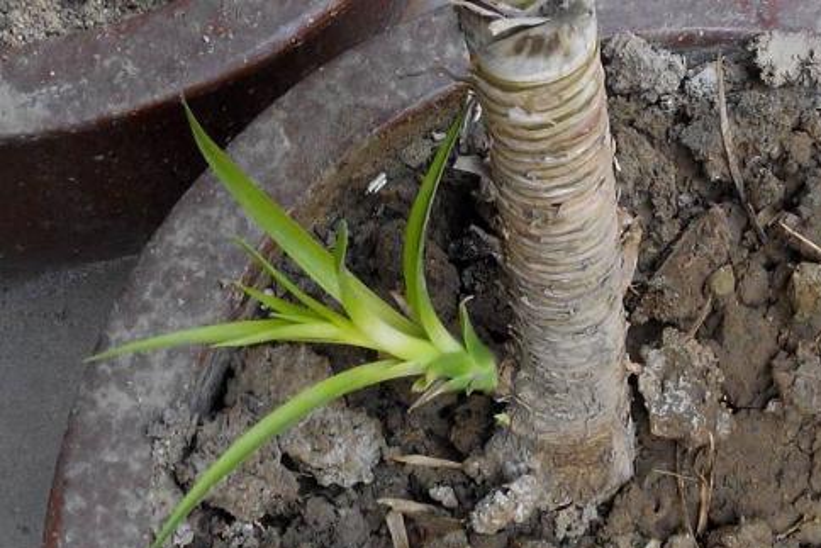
For my lab report, what is the width of the small stone at pixel column 684, row 391? Tell me briefly.
Answer:
About 1.2 in across.
Looking at this picture, how long is the small stone at pixel column 684, row 391? Tell me briefly.
Answer:
1.8 in.
Which one is more distant from the lens: the small stone at pixel column 684, row 391 or the green leaf at pixel column 275, row 428? Tell me briefly.
Answer:
The more distant is the small stone.
